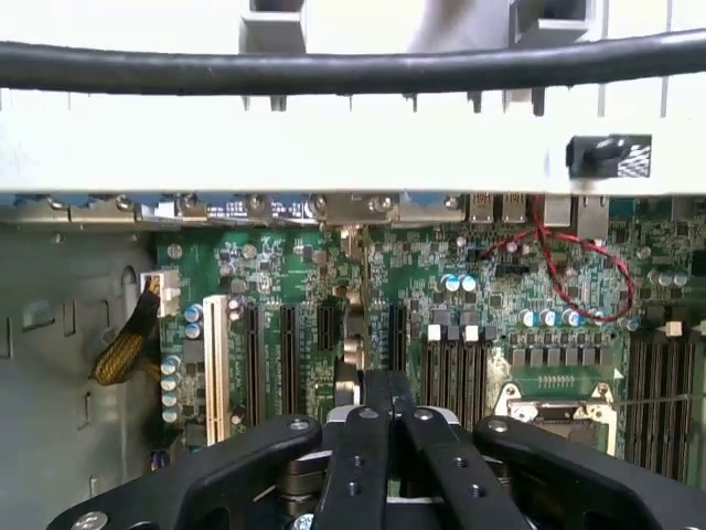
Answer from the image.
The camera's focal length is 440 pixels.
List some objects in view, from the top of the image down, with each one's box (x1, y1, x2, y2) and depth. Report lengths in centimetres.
green circuit board: [158, 200, 706, 424]; 23.8 cm
blue capacitor: [441, 274, 461, 293]; 24.3 cm
white expansion slot: [203, 295, 231, 445]; 23.4 cm
black memory slot: [387, 304, 407, 371]; 24.4 cm
blue capacitor: [184, 304, 203, 324]; 24.1 cm
black memory slot: [280, 305, 301, 414]; 24.1 cm
black memory slot: [245, 305, 266, 426]; 24.3 cm
black memory slot: [317, 305, 336, 351]; 24.2 cm
blue capacitor: [621, 317, 641, 332]; 24.9 cm
blue capacitor: [184, 322, 202, 340]; 24.1 cm
black memory slot: [420, 339, 439, 405]; 24.8 cm
black memory slot: [466, 344, 488, 430]; 24.8 cm
black memory slot: [456, 344, 472, 427]; 25.1 cm
blue capacitor: [160, 354, 181, 375]; 24.1 cm
blue capacitor: [160, 373, 181, 392]; 24.0 cm
blue capacitor: [161, 392, 178, 407]; 24.1 cm
blue capacitor: [162, 406, 181, 423]; 24.1 cm

